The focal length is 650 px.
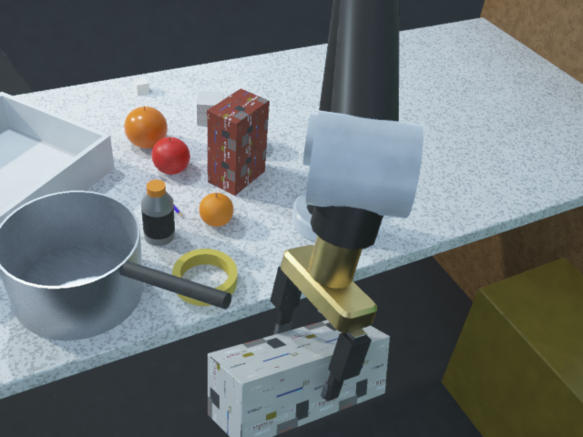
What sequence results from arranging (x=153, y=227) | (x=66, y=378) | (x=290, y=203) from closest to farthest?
1. (x=153, y=227)
2. (x=290, y=203)
3. (x=66, y=378)

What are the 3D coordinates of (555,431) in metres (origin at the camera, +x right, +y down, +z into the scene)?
(0.638, 0.517, 1.584)

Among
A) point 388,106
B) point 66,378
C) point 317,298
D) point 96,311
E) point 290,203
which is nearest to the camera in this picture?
point 388,106

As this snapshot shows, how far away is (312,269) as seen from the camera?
0.630 meters

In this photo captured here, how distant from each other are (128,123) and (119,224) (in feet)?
0.959

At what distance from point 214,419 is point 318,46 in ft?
3.877

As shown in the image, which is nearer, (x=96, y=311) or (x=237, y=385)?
(x=237, y=385)

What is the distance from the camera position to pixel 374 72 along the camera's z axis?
605mm

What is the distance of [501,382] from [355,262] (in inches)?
50.11

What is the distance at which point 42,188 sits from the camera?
1.070 metres

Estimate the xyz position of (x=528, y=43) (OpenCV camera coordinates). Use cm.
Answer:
(63.4, -46.8, 174.8)

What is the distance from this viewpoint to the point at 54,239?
3.421ft

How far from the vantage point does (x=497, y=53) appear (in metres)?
1.716

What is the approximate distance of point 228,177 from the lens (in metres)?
1.182

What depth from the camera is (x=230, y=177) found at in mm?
1178

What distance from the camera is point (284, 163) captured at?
128.7 cm

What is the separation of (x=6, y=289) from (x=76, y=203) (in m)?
0.173

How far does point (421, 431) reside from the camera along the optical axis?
186.9cm

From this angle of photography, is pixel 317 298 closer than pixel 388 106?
No

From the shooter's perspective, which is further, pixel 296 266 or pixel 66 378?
pixel 66 378

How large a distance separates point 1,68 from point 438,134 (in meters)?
1.617

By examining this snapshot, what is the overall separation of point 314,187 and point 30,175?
812 mm

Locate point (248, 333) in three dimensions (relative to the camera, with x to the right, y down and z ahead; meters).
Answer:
(-0.137, 0.366, 2.078)
